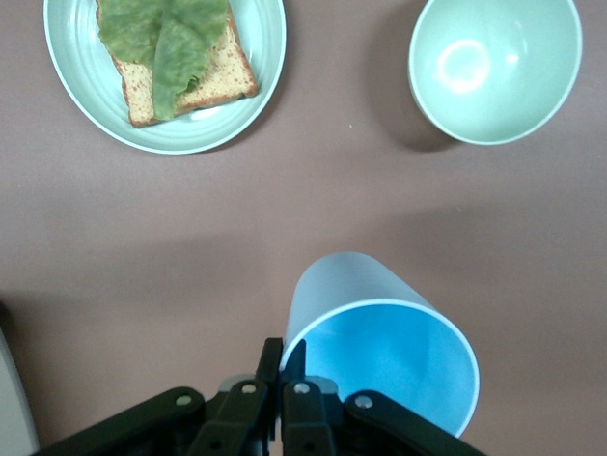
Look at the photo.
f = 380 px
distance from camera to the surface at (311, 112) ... 35.0 cm
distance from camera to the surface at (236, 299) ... 38.8 cm
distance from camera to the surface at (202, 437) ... 8.8 cm
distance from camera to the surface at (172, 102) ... 31.3 cm
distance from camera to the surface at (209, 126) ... 34.4 cm
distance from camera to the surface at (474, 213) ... 37.1 cm
